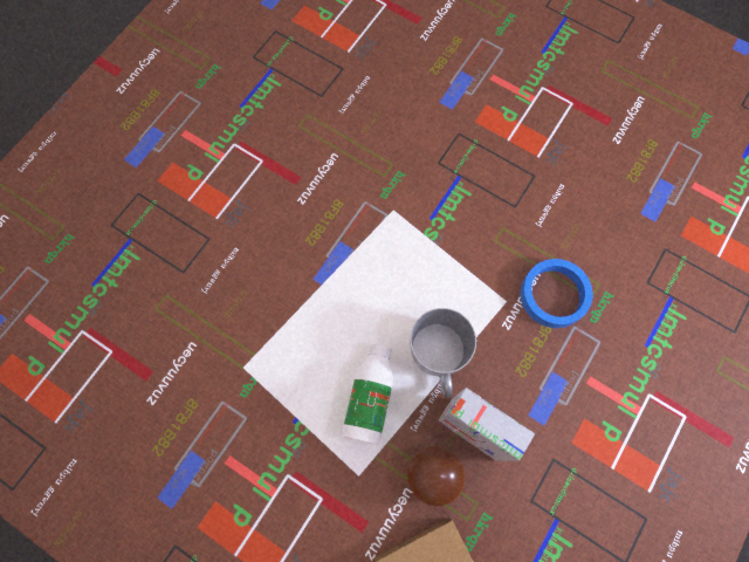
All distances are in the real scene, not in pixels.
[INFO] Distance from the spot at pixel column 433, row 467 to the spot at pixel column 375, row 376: 0.136 metres
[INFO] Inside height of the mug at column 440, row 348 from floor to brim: 0.065 metres
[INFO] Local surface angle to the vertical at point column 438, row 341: 90 degrees
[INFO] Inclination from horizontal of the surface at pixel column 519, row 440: 0 degrees
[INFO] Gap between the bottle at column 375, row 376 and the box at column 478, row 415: 0.071 metres
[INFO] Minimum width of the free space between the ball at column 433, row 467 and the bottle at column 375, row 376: 0.045 metres
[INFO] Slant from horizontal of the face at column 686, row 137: 0 degrees
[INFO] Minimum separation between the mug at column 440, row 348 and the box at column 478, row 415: 0.005 metres
